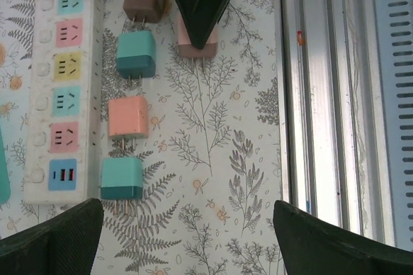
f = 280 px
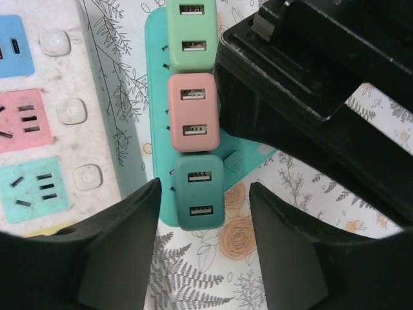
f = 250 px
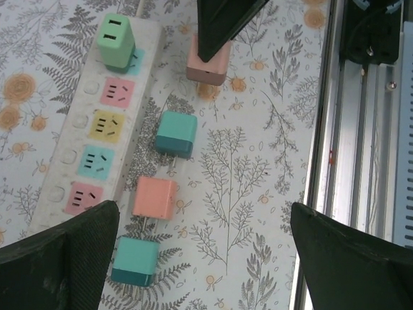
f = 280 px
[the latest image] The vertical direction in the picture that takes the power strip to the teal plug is up.
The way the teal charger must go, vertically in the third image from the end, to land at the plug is up.
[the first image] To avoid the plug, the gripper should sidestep right.
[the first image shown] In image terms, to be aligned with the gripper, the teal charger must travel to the right.
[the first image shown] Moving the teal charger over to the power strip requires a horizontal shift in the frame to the left.
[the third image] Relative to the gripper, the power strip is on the left.
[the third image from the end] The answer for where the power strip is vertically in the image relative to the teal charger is down.
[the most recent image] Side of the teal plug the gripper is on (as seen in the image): right
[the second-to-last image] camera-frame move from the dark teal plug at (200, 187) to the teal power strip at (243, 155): 29 mm to the right, 16 mm up and 46 mm forward
